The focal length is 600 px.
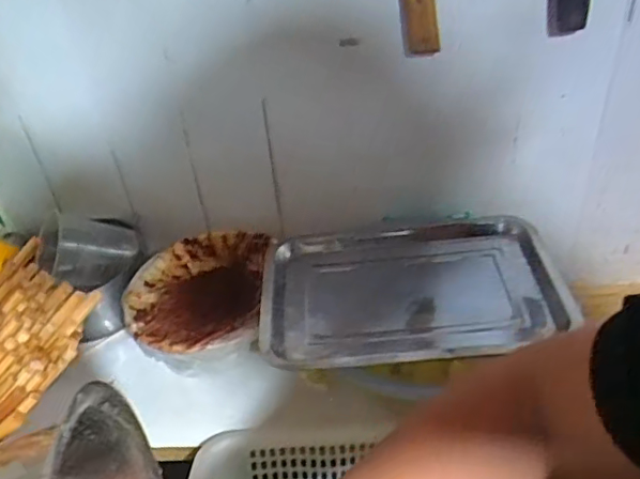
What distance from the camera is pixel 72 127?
73.2 centimetres

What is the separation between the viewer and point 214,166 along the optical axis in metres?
0.759

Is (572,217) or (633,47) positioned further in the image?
(572,217)

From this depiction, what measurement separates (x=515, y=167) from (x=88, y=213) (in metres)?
0.567

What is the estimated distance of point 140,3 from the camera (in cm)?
60.8

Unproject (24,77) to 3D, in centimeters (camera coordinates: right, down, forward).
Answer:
(-34.1, -18.7, 69.2)

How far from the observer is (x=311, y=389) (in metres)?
0.629

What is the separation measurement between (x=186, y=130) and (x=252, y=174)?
9.7 cm

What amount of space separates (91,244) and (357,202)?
0.332 meters

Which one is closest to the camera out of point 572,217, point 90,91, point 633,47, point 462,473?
point 462,473

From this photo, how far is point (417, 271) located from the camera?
0.666m

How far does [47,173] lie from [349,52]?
0.421 metres

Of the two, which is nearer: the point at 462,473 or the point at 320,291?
the point at 462,473

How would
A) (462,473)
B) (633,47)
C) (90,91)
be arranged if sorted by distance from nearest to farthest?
(462,473) < (633,47) < (90,91)

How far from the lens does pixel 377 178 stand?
741 mm

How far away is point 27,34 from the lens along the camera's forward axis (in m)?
0.659

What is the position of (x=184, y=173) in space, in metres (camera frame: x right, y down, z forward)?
(-0.175, -0.085, 0.778)

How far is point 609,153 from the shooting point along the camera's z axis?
0.715 metres

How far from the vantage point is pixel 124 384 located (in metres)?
0.731

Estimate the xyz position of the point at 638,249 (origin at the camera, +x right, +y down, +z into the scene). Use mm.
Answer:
(424, 14, 800)

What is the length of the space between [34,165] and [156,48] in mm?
251

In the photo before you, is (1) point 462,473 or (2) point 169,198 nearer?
(1) point 462,473

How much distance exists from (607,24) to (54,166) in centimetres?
66.8
